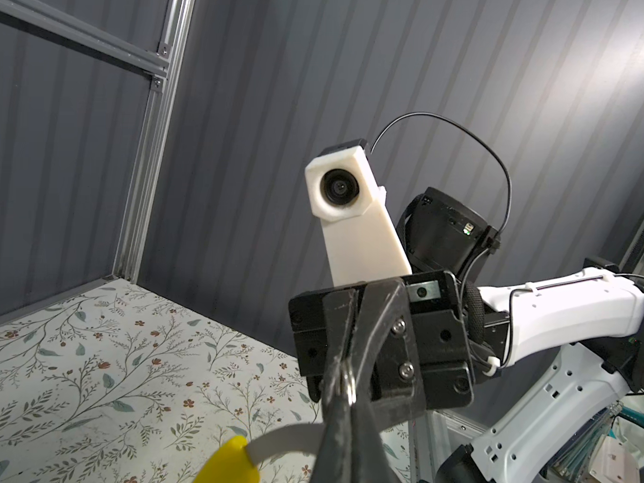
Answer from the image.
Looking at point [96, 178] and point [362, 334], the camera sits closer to point [362, 334].
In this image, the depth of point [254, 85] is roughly 27 inches.
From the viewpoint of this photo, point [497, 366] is 11 inches away.
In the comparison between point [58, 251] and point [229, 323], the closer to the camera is point [58, 251].
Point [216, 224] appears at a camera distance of 30 inches.
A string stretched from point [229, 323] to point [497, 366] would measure 26 inches.
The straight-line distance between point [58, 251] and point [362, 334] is 29 inches.
